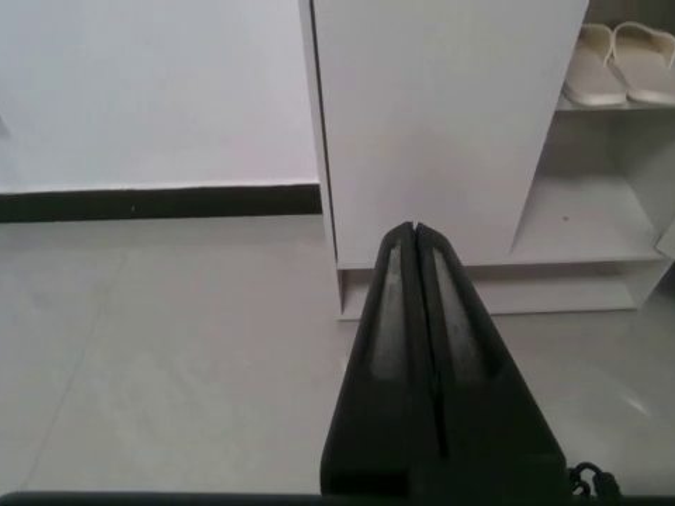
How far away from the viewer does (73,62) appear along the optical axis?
25.69 inches

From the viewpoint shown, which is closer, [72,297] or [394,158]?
[394,158]

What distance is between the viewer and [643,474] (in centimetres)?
53.8

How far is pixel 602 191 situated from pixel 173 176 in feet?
2.21

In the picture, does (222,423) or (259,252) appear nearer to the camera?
(222,423)

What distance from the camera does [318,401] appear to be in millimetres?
618

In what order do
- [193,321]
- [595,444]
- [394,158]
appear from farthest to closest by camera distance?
1. [193,321]
2. [595,444]
3. [394,158]

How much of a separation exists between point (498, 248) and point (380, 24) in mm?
312

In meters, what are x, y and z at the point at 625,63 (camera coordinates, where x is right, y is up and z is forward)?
(0.322, 0.213, 0.488)

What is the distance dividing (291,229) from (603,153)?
52.1 centimetres

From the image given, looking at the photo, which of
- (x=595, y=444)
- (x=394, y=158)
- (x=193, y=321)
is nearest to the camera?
(x=394, y=158)

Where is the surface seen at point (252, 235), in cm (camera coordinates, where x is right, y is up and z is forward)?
(-14.4, 3.0, 80.3)

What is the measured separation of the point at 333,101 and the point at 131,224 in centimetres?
55.9

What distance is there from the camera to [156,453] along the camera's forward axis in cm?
58.8

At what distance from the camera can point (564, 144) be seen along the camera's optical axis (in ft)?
2.30

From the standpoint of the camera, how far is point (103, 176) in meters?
0.78

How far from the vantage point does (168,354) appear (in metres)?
0.68

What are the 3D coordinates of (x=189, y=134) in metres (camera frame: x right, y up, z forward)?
(-0.226, 0.182, 0.726)

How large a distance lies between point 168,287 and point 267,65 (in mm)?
372

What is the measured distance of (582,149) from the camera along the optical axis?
69.2 cm

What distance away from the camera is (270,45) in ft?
2.06

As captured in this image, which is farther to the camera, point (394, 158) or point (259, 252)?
point (259, 252)

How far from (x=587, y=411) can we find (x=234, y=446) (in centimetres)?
46.8
